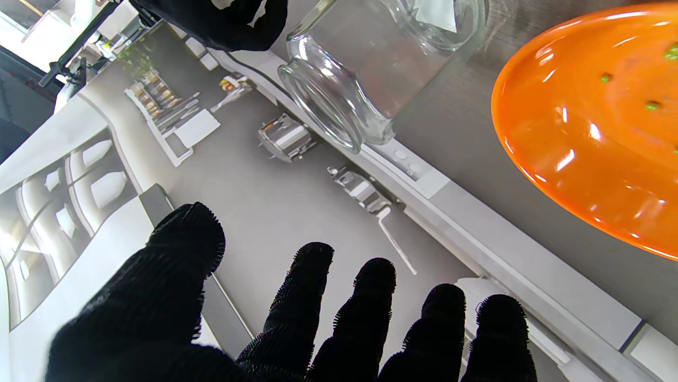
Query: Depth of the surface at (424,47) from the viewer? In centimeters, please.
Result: 22.6 centimeters.
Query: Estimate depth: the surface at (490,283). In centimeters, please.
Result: 43.5 centimeters.
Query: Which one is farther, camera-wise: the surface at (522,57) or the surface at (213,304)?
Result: The surface at (213,304).
